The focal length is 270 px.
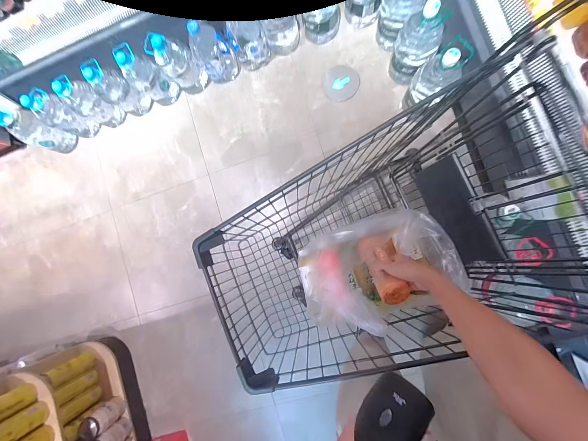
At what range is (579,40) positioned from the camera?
0.757 metres

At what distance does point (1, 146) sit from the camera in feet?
4.286

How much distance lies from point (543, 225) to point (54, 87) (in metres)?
1.878

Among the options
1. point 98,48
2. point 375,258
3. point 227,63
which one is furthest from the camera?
point 227,63

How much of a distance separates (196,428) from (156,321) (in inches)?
21.87

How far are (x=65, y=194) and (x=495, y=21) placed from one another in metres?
1.943

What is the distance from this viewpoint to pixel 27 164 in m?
1.378

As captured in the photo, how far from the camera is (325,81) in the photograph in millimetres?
1284

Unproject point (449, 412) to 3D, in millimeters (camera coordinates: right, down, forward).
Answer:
(316, 389, 542)

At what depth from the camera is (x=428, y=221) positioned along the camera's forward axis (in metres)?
0.659

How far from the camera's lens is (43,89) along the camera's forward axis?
1.147 m

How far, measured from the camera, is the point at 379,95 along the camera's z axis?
121.7 centimetres

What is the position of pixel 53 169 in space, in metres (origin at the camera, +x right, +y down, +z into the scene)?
(-1.234, -0.262, 1.374)

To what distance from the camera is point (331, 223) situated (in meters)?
0.862

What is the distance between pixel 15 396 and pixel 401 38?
191.1 cm

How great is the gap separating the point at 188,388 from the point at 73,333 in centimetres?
65.1

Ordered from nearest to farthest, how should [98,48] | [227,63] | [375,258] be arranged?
[375,258]
[98,48]
[227,63]

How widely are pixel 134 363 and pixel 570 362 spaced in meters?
1.816

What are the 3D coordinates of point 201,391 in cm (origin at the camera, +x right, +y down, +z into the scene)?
(-46.2, 85.5, 134.1)

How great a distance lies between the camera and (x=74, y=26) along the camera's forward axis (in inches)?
43.82

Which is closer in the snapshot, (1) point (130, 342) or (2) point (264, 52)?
(2) point (264, 52)

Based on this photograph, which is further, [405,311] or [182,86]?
[182,86]

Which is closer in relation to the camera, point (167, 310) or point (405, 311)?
point (405, 311)
